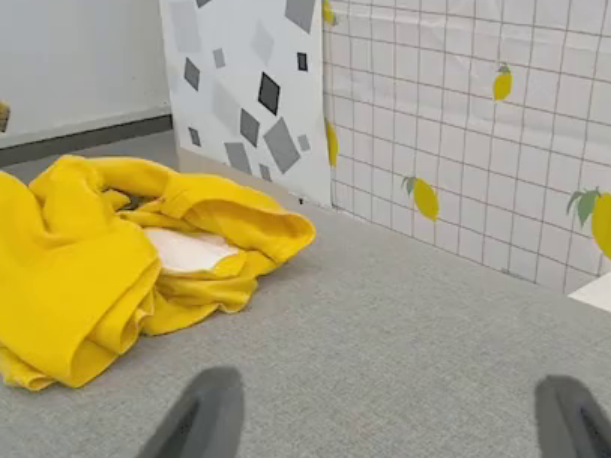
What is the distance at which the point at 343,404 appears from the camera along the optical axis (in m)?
0.34

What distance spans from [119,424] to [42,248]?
13.5cm

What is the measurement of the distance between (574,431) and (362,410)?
254 mm

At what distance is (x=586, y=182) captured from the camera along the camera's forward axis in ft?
3.13

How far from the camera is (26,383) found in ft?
1.20

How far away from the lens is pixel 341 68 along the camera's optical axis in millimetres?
1259

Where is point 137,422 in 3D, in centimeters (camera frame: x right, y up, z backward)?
(-7.7, -9.0, -34.1)

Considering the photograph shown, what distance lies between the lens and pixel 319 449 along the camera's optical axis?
31.1 centimetres

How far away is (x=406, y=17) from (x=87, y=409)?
0.90 metres

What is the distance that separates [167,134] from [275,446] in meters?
1.87

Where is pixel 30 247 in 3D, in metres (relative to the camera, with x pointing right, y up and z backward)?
(-0.154, -0.011, -0.431)

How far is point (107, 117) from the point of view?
6.738ft

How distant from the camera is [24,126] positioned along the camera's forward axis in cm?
192.8

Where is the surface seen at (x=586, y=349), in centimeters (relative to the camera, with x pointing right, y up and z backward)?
(15.2, -6.4, -38.5)

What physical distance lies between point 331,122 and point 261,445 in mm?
1042

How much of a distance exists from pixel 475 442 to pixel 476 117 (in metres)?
0.82

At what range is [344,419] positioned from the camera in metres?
0.33

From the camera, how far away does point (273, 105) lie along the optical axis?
1430 mm
